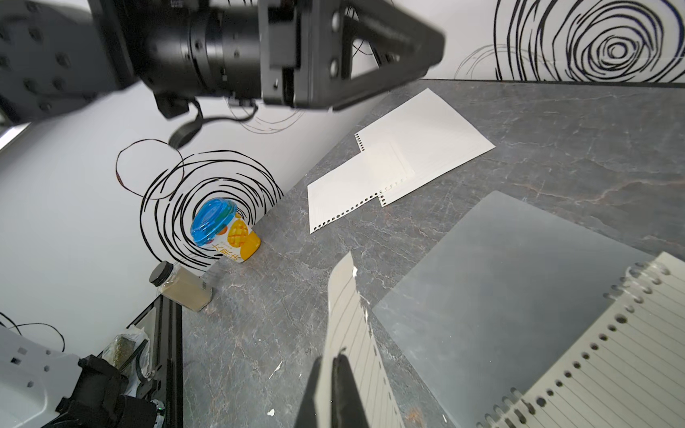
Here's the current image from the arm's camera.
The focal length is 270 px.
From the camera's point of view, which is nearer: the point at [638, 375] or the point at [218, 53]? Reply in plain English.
The point at [218, 53] is in front.
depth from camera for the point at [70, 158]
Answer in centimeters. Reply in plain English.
Approximately 46.6 cm.
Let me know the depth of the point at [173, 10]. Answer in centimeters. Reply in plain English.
Maybe 16.5 cm.
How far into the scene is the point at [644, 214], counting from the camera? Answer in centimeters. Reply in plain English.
Around 25.5 cm.
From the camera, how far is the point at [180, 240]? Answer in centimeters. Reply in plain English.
Maybe 60.9 cm.
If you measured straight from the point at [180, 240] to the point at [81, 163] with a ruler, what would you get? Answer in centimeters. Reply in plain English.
Around 22.2 cm.
